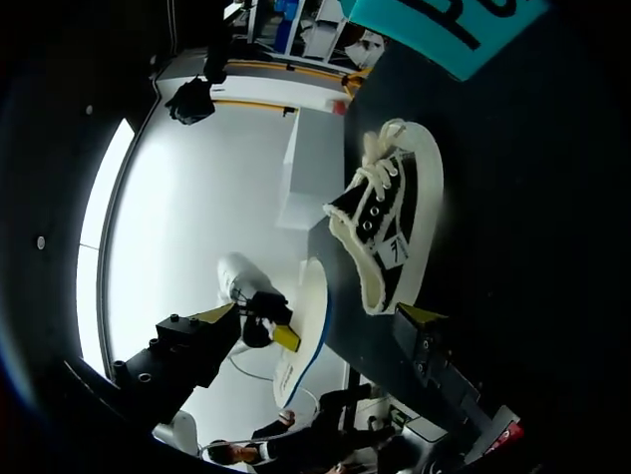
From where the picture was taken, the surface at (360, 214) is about 0.22 m away.
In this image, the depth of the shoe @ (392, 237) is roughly 0.22 m.
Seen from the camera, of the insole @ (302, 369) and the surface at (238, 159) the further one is the surface at (238, 159).
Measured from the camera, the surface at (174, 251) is 1.46 m away.
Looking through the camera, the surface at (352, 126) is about 0.51 m away.
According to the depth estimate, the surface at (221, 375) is 1.32 m from the camera.
